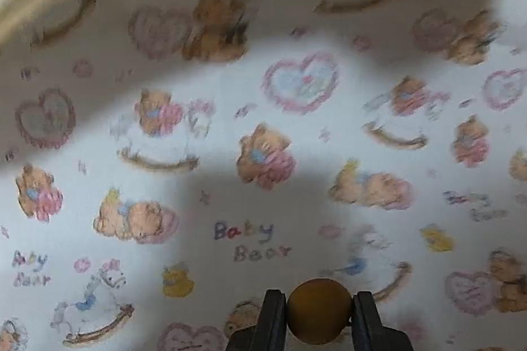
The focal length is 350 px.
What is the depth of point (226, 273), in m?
0.16
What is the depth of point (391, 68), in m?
0.16
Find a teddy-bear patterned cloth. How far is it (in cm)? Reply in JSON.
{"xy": [259, 150], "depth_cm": 17.8}
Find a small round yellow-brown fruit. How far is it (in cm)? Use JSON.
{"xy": [319, 312], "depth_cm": 11.3}
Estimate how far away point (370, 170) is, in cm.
19.6
